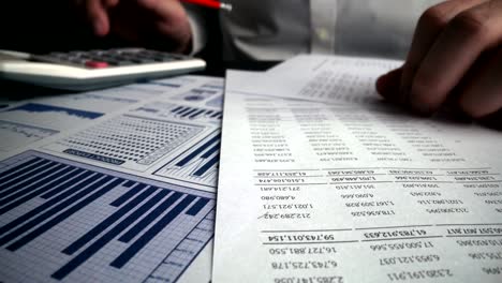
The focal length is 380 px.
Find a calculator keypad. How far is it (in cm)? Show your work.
Pixel: (108, 58)
Edge pixels: (34, 58), (181, 57)
Span in pixels = sqrt((181 - 34)^2 + (58 - 57)^2) = 147 px
True span: about 11.0 cm
Distance from the camera = focal length * true span / span in pixels = 380 * 11.0 / 147 = 28.4 cm
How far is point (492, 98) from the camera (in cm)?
20.5
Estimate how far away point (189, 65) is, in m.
0.309
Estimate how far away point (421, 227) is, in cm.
13.6
